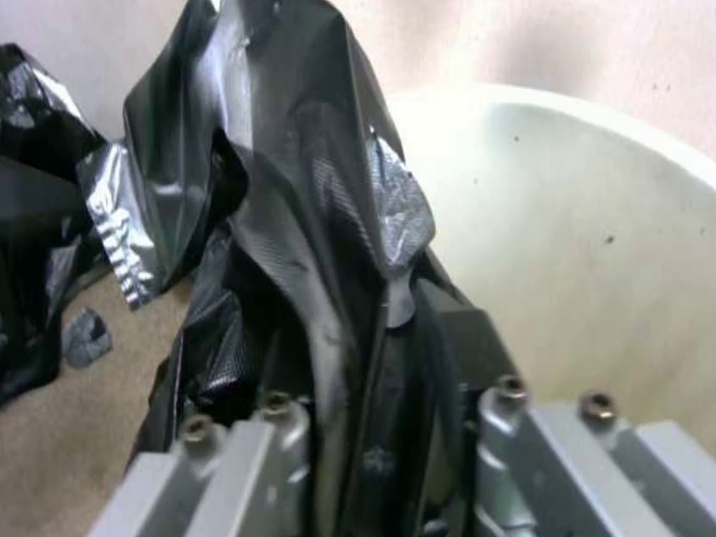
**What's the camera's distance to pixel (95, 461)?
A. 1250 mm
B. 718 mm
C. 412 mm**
C

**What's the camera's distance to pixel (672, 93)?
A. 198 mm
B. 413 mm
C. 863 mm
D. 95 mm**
B

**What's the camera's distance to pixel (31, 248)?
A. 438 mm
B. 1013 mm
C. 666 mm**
A

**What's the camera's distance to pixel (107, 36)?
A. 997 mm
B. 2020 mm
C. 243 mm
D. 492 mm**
D

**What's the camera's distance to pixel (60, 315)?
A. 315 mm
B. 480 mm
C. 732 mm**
B

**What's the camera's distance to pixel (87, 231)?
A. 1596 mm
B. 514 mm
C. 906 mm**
B

